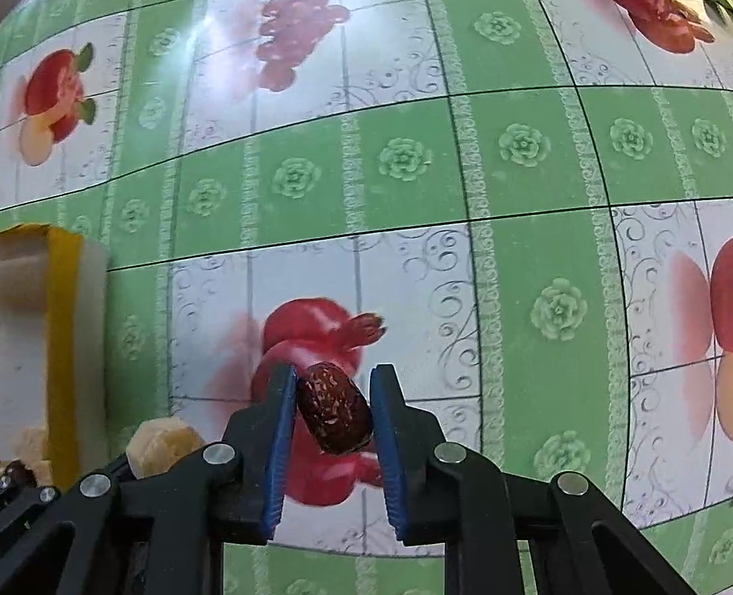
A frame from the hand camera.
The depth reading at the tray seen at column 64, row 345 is 157 mm.
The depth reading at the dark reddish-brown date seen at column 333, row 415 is 111 mm.
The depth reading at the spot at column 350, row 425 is 111 mm.
